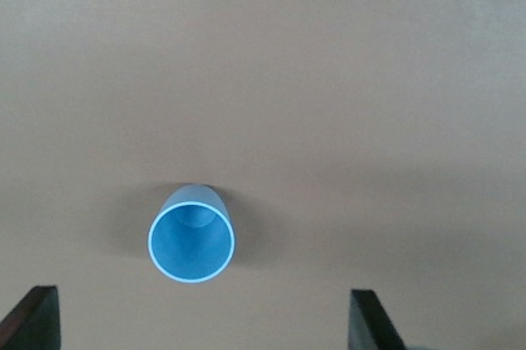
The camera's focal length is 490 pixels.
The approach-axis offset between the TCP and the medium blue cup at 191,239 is 35.0 centimeters.
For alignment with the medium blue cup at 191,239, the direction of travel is left.
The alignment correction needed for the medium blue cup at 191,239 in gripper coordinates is 3.9 centimeters left and 10.7 centimeters down.
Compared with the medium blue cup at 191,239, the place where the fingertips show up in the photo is lower.
